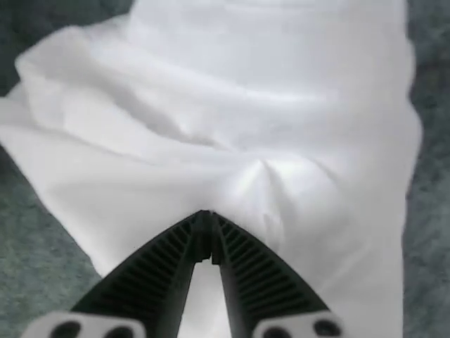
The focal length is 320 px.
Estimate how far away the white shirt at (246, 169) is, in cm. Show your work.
Actual size ~ 14.1 cm
Edges: (20, 169), (413, 169)
Size in pixels = 413 - 20 = 393 px
Depth = focal length * actual size / size in pixels = 320 * 14.1 / 393 = 11.5 cm
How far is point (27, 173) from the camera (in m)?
0.115
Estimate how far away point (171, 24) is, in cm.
9.5
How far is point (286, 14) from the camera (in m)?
0.094
